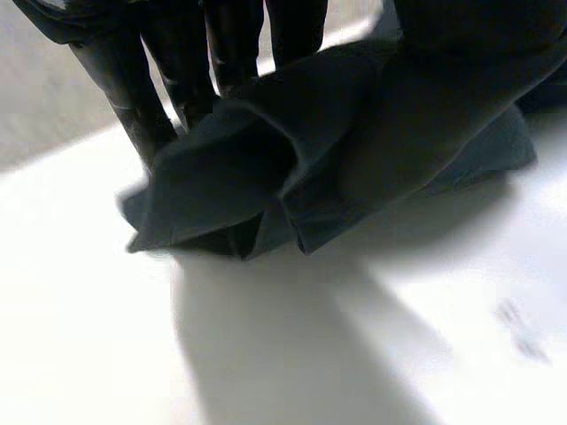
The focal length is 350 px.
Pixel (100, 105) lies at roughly 24.5 inches from the camera.
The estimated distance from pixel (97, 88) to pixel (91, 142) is 4.4 inches.
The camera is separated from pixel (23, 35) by 21.2 inches.
